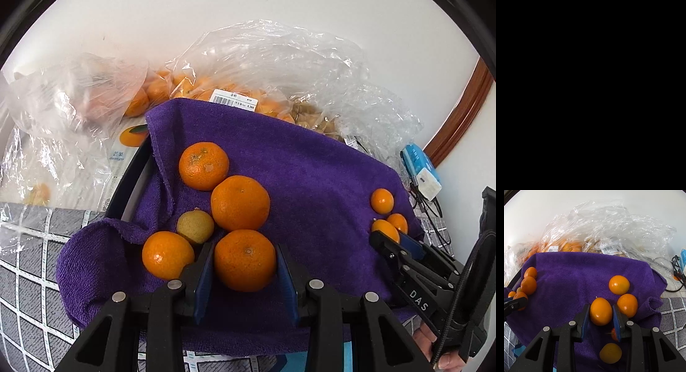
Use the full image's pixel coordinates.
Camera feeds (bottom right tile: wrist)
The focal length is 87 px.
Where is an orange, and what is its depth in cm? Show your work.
Position in the image: (601, 311)
Edges: (589, 311), (612, 311)
Apparent size = 612 - 589 = 23 px
True size: about 2.8 cm
Distance = focal length * true size / apparent size = 87 * 2.8 / 23 = 10.6 cm
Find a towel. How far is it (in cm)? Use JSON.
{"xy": [571, 280], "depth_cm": 17.2}
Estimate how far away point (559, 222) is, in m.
0.201
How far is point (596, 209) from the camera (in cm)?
20.1
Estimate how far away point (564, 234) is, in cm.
23.5
